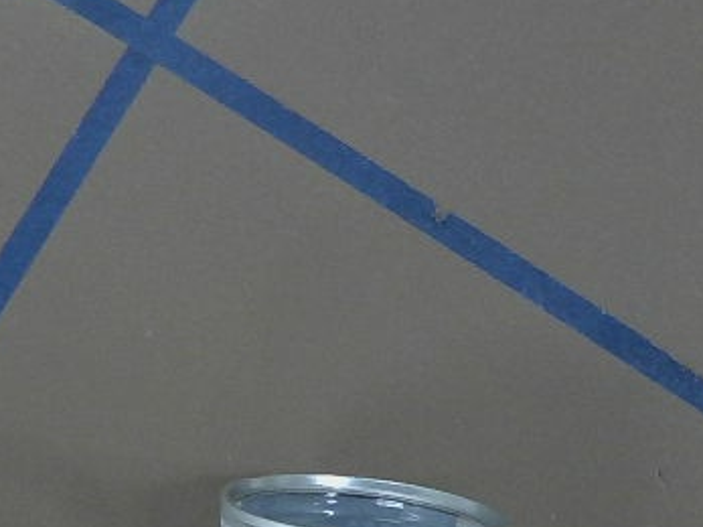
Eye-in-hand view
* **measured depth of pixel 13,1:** 298 mm
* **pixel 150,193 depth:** 294 mm
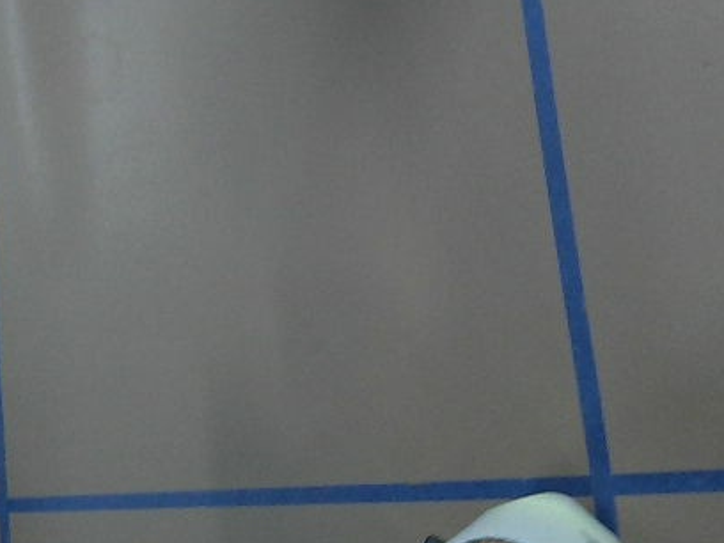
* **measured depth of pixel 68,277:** 543 mm
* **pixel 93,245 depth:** 536 mm
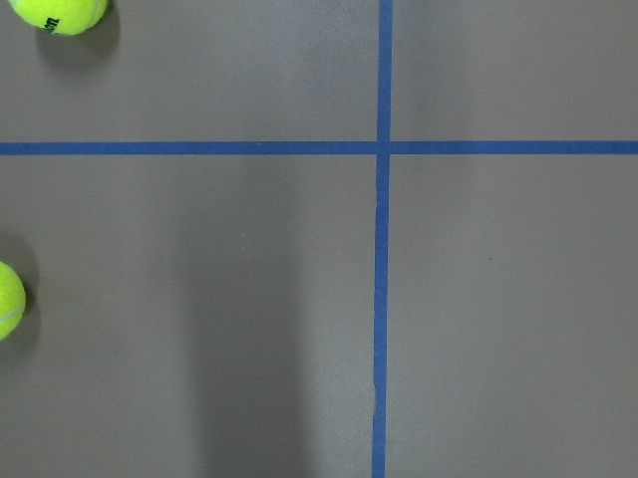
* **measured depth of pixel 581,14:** 340 mm
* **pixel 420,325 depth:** 354 mm
